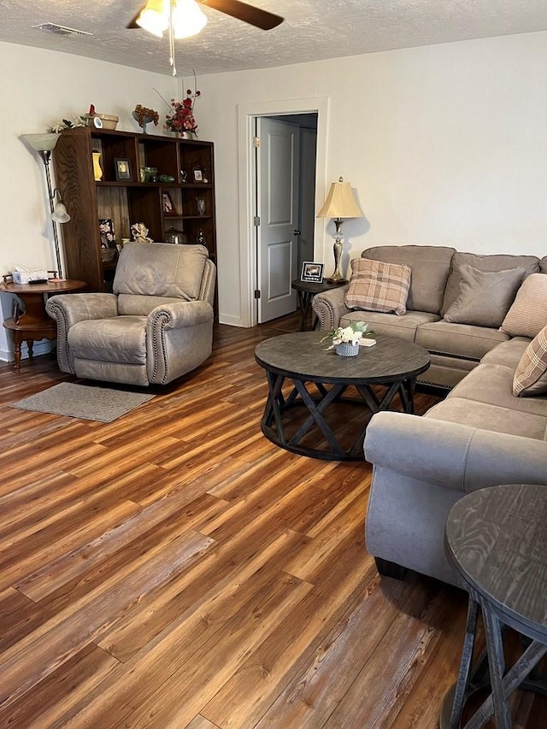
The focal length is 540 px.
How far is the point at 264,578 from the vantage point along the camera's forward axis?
2033 mm

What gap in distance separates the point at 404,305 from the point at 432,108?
159 centimetres

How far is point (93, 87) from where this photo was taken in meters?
4.77

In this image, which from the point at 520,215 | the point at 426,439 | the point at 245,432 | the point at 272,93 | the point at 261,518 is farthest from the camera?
the point at 272,93

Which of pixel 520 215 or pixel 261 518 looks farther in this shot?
pixel 520 215

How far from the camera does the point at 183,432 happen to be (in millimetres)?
3277

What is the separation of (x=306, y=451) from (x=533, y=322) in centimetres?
172

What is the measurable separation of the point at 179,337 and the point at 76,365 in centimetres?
81

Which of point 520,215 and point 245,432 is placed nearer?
point 245,432

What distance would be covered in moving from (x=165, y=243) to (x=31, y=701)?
4072 mm

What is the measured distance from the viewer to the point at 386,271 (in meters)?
4.23

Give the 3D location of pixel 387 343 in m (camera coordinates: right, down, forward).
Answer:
(0.70, -0.13, 3.32)

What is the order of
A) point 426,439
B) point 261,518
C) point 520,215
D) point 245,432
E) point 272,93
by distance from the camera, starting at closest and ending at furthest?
point 426,439, point 261,518, point 245,432, point 520,215, point 272,93

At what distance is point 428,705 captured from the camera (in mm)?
1512

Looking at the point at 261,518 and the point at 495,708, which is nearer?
the point at 495,708

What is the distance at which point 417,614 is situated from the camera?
6.05 ft

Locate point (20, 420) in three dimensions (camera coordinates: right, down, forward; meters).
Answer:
(-1.61, 0.36, 3.42)

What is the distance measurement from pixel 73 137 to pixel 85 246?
0.87 meters

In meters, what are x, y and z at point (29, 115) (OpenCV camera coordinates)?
(-1.98, -2.02, 4.37)

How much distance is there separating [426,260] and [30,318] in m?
3.18

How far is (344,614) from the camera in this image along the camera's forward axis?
72.8 inches

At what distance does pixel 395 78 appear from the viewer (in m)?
4.35

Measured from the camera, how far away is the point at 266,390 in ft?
13.0
